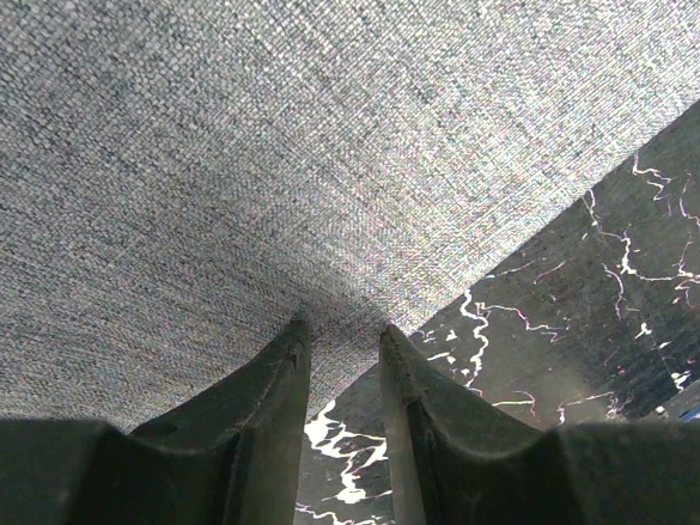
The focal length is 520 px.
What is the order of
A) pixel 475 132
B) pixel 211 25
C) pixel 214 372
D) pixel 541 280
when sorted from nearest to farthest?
1. pixel 211 25
2. pixel 475 132
3. pixel 214 372
4. pixel 541 280

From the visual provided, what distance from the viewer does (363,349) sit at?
163mm

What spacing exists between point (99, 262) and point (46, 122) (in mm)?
32

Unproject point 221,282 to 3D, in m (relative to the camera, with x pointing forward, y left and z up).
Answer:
(0.125, 0.031, -0.005)

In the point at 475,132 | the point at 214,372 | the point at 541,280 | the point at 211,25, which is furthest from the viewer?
the point at 541,280

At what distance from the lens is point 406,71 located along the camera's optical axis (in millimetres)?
105

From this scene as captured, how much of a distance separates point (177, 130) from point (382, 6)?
0.044m

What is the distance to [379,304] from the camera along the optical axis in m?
0.151

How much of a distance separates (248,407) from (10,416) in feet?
0.264

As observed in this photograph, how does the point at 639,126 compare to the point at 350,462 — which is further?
the point at 350,462

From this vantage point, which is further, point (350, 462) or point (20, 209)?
point (350, 462)

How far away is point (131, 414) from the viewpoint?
5.63 inches

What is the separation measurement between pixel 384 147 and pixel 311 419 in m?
0.109

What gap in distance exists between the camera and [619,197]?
16.7 centimetres

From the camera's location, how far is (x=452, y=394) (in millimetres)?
91

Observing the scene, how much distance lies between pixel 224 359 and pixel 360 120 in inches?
2.98

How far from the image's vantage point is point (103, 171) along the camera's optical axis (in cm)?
9.6

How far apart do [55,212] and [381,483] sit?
203 mm

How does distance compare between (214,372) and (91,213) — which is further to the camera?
(214,372)

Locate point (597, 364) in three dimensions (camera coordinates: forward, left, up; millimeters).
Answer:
(252, -121, -50)

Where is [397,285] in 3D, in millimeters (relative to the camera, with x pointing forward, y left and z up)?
(148, -14, -7)

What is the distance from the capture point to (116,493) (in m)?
0.036

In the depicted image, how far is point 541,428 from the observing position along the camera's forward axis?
0.281 meters
